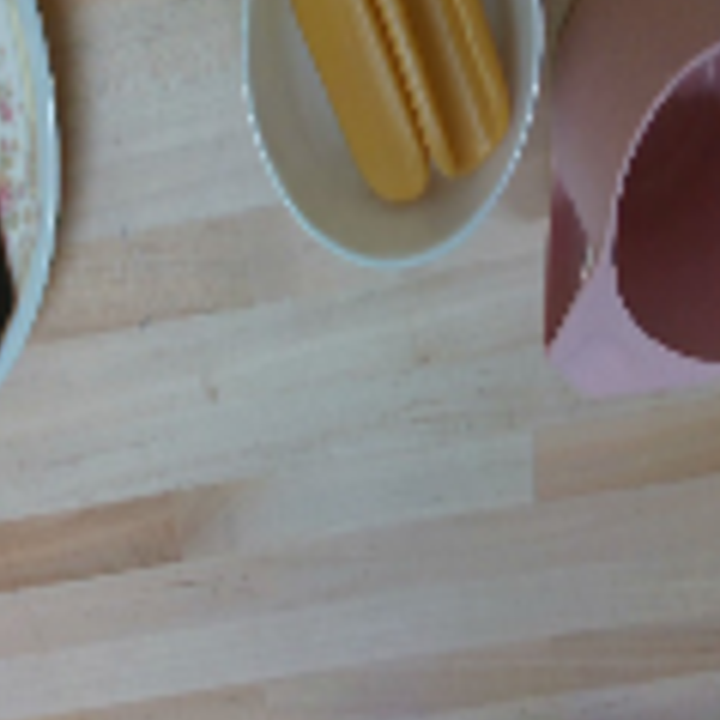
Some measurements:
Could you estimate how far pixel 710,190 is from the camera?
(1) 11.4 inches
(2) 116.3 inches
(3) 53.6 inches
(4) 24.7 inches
(1)
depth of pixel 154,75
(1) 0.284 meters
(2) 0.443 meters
(1)
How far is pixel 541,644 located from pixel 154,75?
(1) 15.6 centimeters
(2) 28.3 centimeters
(2)
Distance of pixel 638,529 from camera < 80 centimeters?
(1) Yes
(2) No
(1)
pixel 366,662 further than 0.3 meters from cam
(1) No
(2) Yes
(2)
